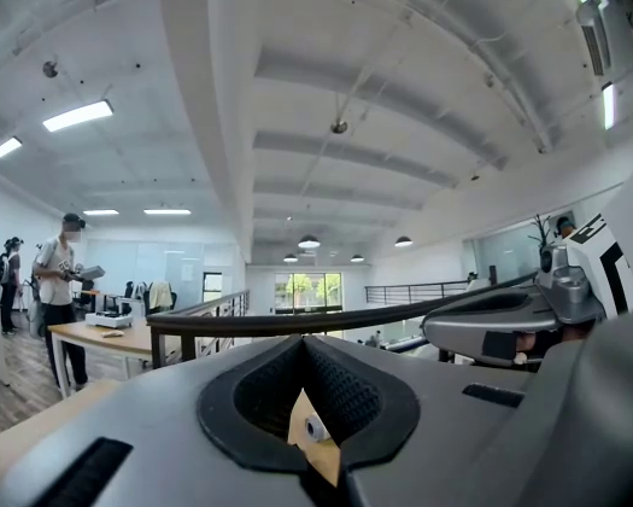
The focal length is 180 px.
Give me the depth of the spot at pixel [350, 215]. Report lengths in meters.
5.962 m
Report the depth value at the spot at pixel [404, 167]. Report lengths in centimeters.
398.2 cm
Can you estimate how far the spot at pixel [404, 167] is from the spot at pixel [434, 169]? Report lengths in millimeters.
982 mm
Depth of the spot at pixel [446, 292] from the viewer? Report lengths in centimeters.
514.0 cm
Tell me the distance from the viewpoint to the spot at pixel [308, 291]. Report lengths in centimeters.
620.1 cm
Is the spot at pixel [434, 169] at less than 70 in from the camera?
no
